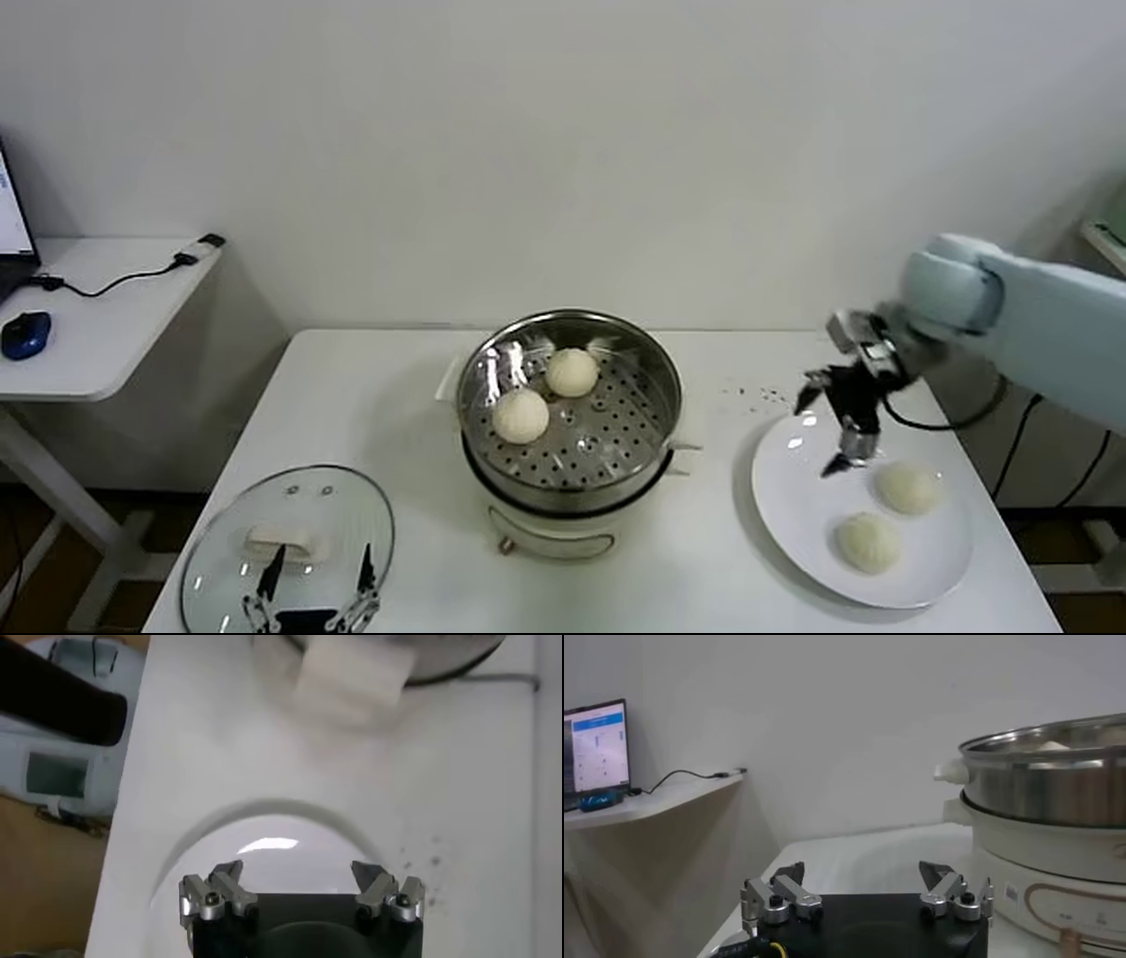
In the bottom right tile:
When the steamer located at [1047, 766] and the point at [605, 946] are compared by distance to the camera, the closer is the steamer located at [1047, 766].
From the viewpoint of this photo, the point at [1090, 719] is 444 mm away.
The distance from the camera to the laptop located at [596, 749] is 743 mm.
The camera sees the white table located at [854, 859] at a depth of 626 mm.
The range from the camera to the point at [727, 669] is 705 mm.
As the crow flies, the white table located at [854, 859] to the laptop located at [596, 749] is 728 mm.
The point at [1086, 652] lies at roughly 599 mm from the camera.
